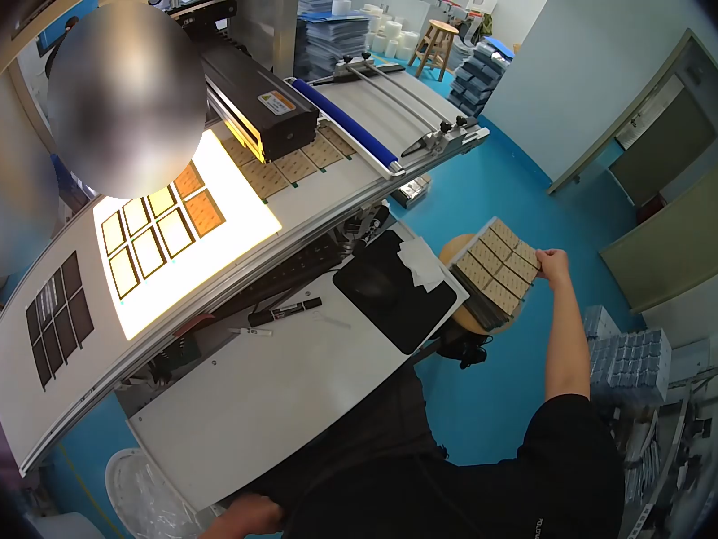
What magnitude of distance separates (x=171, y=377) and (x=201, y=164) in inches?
16.42

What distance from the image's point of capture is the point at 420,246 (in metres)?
0.597

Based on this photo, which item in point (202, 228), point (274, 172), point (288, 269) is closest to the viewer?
point (202, 228)

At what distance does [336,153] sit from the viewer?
0.461 m

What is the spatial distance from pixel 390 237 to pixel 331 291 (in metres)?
0.179

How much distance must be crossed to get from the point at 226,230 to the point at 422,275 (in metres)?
0.391

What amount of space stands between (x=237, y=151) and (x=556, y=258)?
2.415 ft

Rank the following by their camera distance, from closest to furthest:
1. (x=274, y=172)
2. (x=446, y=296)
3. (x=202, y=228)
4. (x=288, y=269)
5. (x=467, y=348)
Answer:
(x=202, y=228)
(x=274, y=172)
(x=288, y=269)
(x=446, y=296)
(x=467, y=348)

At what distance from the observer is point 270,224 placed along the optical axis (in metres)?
0.388

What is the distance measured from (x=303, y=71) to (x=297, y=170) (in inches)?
60.83

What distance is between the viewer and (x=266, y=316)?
0.479 metres

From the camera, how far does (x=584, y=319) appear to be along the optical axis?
146.5cm

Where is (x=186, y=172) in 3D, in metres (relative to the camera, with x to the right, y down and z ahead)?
(-0.306, -0.169, 0.397)

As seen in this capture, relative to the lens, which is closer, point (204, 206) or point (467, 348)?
point (204, 206)

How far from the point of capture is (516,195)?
1991mm

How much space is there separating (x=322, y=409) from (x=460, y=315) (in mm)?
384

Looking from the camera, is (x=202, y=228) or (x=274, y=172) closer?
(x=202, y=228)

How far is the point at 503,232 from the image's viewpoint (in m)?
0.666

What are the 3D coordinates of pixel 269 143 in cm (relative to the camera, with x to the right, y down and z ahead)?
(-11.3, -15.7, 30.9)

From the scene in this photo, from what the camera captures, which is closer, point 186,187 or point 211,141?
point 186,187

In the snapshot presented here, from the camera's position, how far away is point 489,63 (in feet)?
5.526

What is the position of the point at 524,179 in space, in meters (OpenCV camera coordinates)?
(1.366, -0.751, 1.910)

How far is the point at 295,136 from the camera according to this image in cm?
33.1
